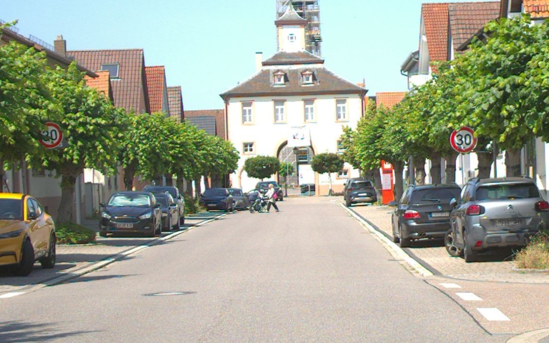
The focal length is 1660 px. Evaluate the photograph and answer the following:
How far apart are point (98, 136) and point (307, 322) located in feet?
93.0

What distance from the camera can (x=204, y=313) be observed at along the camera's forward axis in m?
19.7

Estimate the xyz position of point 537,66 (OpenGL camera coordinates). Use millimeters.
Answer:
(4454, 1774, -28039)

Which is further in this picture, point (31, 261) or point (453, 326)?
point (31, 261)

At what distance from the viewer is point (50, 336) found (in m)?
17.4

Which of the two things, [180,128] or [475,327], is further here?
[180,128]

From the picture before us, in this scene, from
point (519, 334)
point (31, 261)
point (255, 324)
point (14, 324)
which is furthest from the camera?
point (31, 261)

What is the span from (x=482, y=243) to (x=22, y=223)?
889 centimetres

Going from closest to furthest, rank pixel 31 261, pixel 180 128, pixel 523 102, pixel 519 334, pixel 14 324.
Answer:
pixel 519 334
pixel 14 324
pixel 523 102
pixel 31 261
pixel 180 128

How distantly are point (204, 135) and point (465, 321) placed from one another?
60.9 m

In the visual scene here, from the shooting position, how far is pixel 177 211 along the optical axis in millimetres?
58963

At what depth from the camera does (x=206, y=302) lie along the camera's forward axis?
21.4m

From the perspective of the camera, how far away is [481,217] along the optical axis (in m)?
32.0

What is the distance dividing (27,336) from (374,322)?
369cm

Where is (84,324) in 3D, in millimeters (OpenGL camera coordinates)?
(-2106, -1688, -18556)

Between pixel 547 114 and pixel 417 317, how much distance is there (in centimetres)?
992

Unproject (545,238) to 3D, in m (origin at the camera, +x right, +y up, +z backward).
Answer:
(4.75, -1.16, -28.94)

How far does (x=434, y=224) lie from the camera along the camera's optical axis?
3901 cm

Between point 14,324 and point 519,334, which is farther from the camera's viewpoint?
point 14,324

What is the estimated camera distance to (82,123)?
4585cm

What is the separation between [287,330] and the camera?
56.7ft

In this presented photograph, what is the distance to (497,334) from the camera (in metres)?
16.8

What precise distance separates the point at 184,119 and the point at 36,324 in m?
59.3
